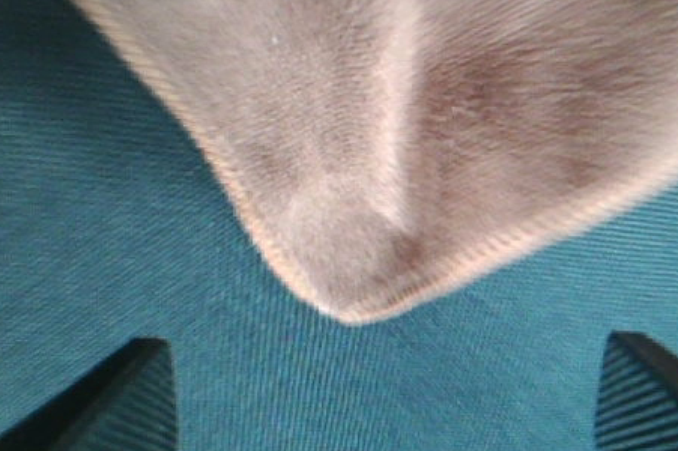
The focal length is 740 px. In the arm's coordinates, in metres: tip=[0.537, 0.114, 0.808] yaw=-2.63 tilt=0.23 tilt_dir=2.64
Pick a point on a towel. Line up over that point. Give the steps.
Towel: pixel (429, 69)
Where the gripper would land: (346, 171)
Gap right in the picture ~ 0.019 m
Gap up in the picture ~ 0.027 m
Picture right, in the arm's axes = (cos(yaw), sin(yaw)) = (cos(-2.63), sin(-2.63)) = (-0.872, -0.490)
Picture up, in the arm's axes = (-sin(yaw), cos(yaw)) = (0.490, -0.872)
Move = gap right * picture right + gap up * picture up = 0.019 * (-0.872, -0.490) + 0.027 * (0.490, -0.872) = (-0.003, -0.033) m
Target = tip + move = (0.537, 0.114) + (-0.003, -0.033) = (0.534, 0.081) m
Length of the move = sqrt((-0.003)**2 + (-0.033)**2) = 0.033 m
Lined up to begin with (within 0.02 m)? 0.033 >= 0.02, so no
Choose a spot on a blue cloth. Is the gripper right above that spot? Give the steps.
Blue cloth: pixel (412, 448)
Where the gripper would land: (346, 171)
Gap right in the picture ~ 0.022 m
Gap up in the picture ~ -0.110 m
Picture right, in the arm's axes = (cos(yaw), sin(yaw)) = (cos(-2.63), sin(-2.63)) = (-0.872, -0.490)
Picture up, in the arm's axes = (-sin(yaw), cos(yaw)) = (0.490, -0.872)
Move = gap right * picture right + gap up * picture up = 0.022 * (-0.872, -0.490) + (-0.110) * (0.490, -0.872) = (-0.073, 0.085) m
Target = tip + move = (0.537, 0.114) + (-0.073, 0.085) = (0.464, 0.199) m
Length of the move = sqrt((-0.073)**2 + 0.085**2) = 0.112 m
Lined up (within 0.02 m)? 0.112 >= 0.02, so no
